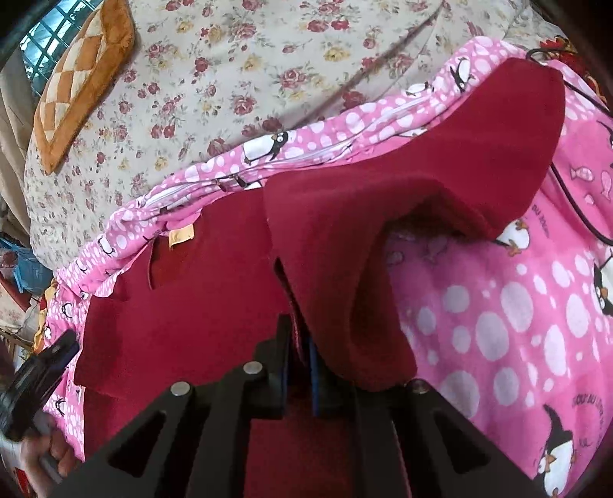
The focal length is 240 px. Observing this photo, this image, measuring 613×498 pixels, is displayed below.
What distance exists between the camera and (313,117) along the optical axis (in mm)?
210

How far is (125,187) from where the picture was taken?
0.29 m

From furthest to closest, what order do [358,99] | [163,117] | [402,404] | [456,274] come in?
[163,117] > [358,99] > [456,274] > [402,404]

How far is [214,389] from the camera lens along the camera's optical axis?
0.07 metres

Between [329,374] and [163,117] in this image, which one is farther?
[163,117]

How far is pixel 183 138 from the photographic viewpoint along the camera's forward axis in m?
0.25

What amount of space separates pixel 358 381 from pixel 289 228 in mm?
60

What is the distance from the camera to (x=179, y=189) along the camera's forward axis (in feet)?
0.81

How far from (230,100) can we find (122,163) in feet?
0.74

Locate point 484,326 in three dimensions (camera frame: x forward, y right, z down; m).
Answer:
(0.077, 0.084, 0.029)

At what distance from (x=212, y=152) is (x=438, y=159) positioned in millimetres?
229

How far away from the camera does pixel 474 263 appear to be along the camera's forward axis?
3.80 inches

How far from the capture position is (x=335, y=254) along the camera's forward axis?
0.230 ft

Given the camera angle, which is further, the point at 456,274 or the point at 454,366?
the point at 456,274

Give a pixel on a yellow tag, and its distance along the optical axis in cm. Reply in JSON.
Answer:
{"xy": [181, 236], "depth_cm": 25.8}

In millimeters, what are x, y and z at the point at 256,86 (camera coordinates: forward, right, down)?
(208, -46, -198)

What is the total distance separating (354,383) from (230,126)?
267 millimetres

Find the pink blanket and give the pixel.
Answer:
[517,326]

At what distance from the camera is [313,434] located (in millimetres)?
86

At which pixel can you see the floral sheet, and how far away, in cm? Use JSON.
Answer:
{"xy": [230, 76], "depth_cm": 21.1}
